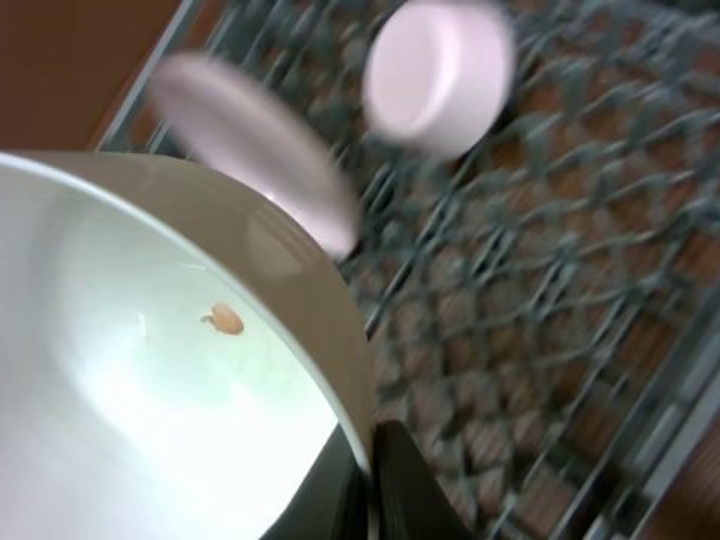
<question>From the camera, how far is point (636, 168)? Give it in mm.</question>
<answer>342 mm.</answer>
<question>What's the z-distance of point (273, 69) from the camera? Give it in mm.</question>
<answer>492 mm.</answer>
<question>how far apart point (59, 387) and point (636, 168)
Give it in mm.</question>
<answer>364 mm.</answer>
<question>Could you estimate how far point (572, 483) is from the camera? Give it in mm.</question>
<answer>349 mm.</answer>
